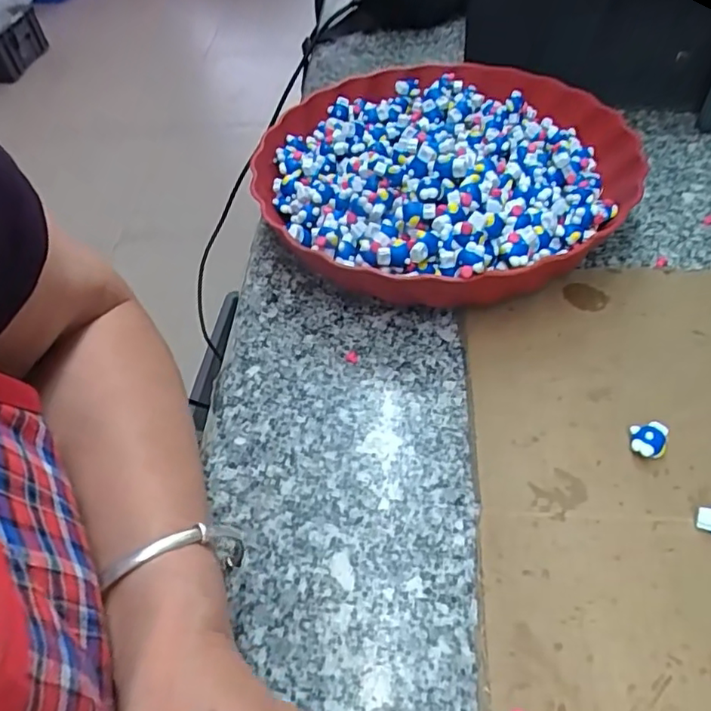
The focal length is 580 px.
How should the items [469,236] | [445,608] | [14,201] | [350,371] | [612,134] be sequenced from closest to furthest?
[14,201] < [445,608] < [469,236] < [350,371] < [612,134]

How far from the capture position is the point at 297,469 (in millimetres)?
293

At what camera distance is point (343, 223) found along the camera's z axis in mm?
353

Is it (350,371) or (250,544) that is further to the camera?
(350,371)

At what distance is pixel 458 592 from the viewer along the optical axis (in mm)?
251

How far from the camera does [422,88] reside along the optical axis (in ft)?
1.48

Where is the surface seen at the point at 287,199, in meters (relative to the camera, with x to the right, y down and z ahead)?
(-0.045, -0.103, 0.381)

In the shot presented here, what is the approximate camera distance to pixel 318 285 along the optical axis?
0.38 meters

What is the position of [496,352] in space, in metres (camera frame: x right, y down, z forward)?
(0.080, -0.002, 0.330)

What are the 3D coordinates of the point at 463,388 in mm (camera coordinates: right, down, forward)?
(59, 18, 319)

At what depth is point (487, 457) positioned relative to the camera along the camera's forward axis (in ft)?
0.96

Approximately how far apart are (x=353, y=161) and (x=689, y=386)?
0.24 m

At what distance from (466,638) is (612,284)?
0.23 m

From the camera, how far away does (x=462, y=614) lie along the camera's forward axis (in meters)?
0.24

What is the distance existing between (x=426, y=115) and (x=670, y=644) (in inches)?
14.41

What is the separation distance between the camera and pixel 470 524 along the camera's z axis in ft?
0.88

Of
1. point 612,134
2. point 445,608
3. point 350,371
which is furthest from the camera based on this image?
point 612,134

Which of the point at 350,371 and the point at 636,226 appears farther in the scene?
the point at 636,226

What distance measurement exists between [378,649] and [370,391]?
5.19 inches

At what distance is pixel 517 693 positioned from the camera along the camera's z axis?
8.75 inches

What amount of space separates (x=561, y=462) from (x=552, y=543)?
1.66 inches

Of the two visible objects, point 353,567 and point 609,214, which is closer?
point 353,567
